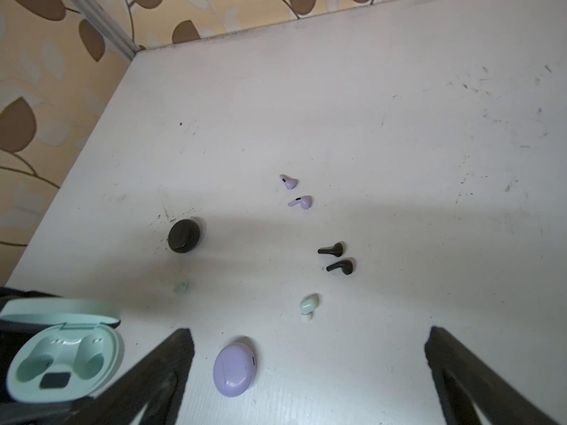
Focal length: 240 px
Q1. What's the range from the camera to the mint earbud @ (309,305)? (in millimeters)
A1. approx. 282 millimeters

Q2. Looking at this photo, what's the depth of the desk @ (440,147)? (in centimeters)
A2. approx. 29.3 centimeters

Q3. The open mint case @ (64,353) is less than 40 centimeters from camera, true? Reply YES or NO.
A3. YES

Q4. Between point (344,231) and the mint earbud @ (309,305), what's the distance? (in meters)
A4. approx. 0.096 meters

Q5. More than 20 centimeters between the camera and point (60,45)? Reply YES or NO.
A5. YES

